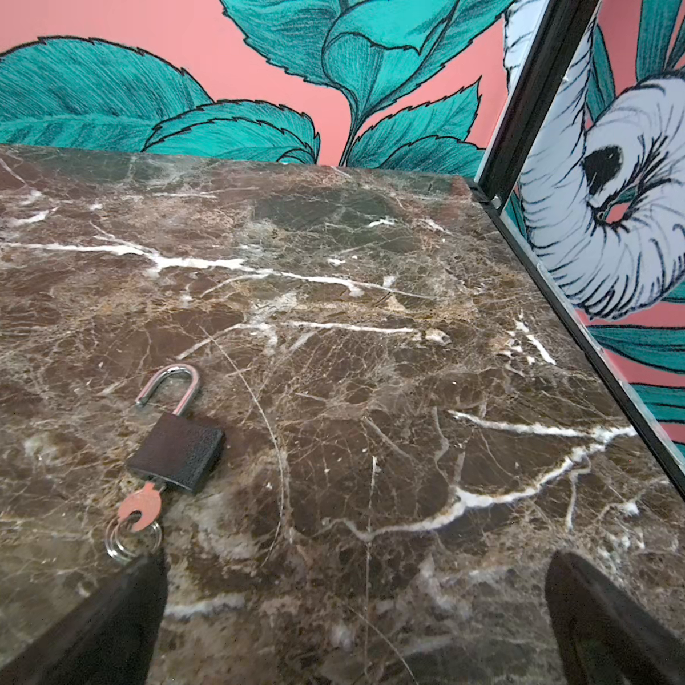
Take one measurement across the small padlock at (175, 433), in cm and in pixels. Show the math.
Real span ≈ 5.6 cm
Opposite edges: (160, 480), (197, 370)
Apparent span = √((197 - 160)² + (480 - 370)²) = 116 px
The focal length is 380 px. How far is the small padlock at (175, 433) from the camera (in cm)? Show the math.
Depth = focal length × real span / apparent span = 380 × 5.6 / 116 = 18.3 cm
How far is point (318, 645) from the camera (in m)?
0.14
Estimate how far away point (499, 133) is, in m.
0.42
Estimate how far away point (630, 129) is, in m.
0.31
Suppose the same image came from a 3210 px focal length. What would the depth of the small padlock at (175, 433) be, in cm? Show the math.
Depth = focal length × real span / apparent span = 3210 × 5.6 / 116 = 155.0 cm
